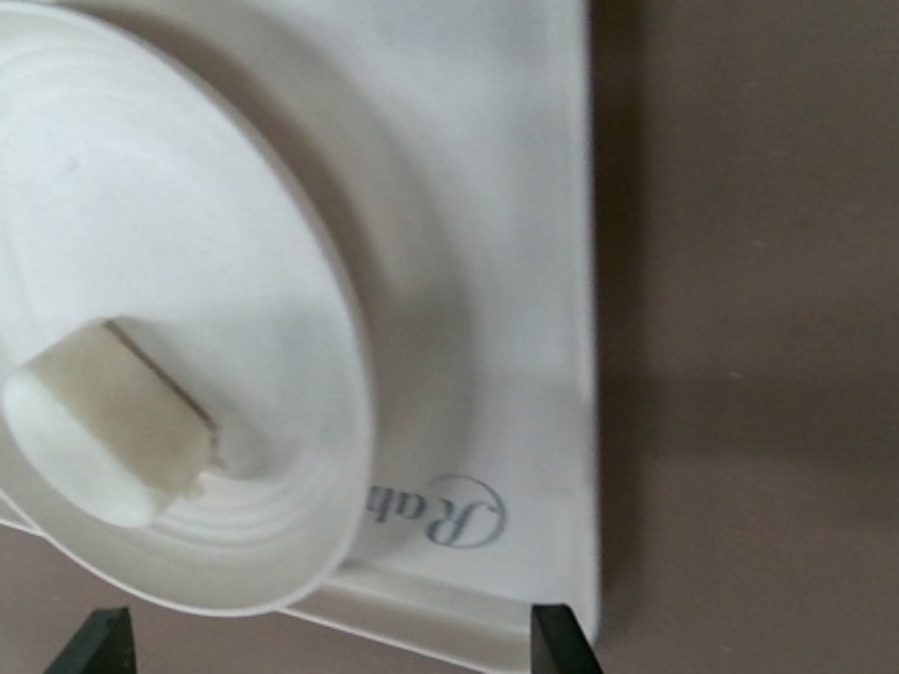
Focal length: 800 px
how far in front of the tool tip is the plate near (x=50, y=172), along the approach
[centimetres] 10.2 cm
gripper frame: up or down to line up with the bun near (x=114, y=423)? up
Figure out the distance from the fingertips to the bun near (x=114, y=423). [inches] 4.5 in
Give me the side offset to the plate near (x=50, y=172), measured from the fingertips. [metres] 0.095 m left
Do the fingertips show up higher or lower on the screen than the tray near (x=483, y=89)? lower
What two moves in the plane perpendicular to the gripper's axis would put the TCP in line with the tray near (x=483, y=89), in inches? 1.3 in right; 4.5 in up
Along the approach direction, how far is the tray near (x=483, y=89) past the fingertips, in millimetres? 28 mm
